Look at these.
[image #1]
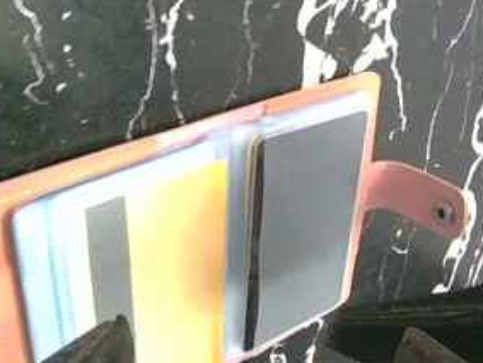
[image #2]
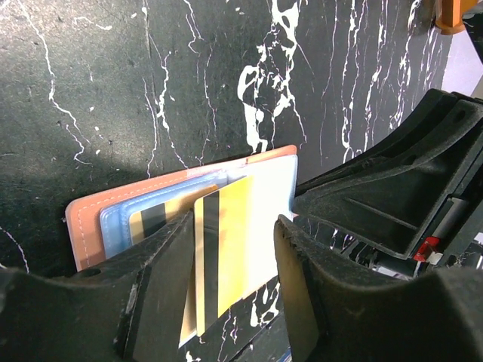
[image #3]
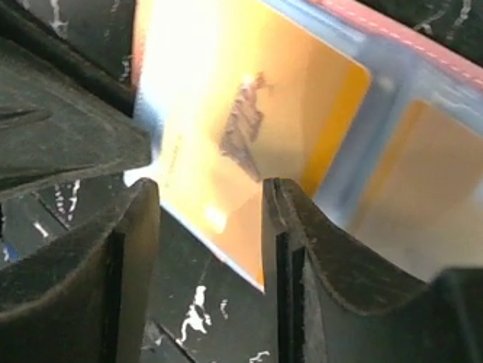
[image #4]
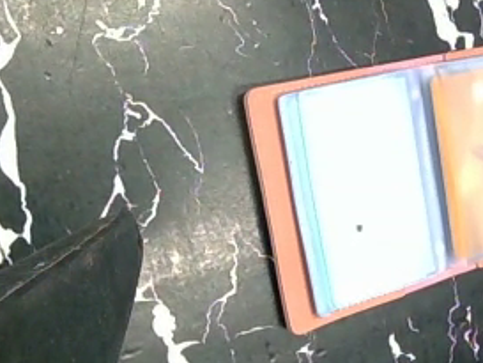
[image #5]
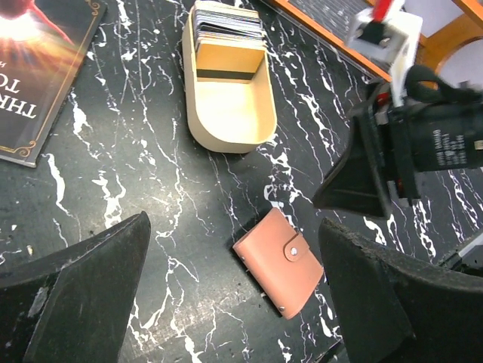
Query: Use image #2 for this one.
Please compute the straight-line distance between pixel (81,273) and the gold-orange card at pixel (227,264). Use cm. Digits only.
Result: 11.1
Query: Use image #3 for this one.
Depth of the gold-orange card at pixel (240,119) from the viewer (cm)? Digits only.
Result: 15.8
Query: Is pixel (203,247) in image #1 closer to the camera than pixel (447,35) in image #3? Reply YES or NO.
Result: NO
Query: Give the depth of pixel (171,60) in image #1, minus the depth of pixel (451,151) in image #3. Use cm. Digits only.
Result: 6.3
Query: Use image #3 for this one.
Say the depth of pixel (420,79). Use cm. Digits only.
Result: 12.3
